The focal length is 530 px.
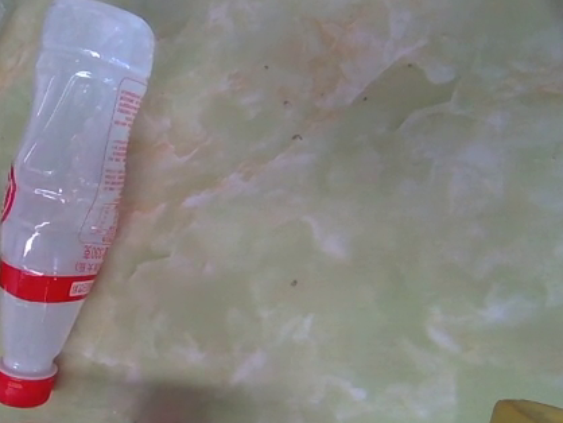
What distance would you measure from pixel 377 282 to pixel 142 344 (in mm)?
125

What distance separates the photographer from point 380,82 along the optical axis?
0.849 feet

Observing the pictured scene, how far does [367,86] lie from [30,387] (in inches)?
8.91

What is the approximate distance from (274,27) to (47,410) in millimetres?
240

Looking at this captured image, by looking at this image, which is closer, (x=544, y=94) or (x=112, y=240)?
(x=544, y=94)

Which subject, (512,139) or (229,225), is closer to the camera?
(512,139)

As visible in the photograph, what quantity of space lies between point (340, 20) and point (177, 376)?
197mm

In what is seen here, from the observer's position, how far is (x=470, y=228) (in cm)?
24.1

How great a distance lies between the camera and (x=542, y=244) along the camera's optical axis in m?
0.233

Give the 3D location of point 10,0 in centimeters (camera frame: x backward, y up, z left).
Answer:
(-31.5, 13.2, 17.0)

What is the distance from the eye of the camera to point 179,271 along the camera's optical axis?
0.882 feet

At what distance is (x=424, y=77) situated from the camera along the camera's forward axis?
0.255m

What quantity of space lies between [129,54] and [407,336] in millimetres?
181

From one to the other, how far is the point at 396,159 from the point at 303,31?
0.268 feet

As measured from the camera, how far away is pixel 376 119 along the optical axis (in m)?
0.257

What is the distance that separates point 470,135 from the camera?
246 millimetres

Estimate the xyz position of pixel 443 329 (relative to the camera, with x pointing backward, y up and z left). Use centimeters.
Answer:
(-23.7, -5.2, -7.1)

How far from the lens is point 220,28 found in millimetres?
283

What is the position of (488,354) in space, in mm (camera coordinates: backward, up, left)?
(-232, -62, -88)

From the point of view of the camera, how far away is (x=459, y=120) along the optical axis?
0.248 metres

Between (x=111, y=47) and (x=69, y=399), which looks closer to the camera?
(x=111, y=47)
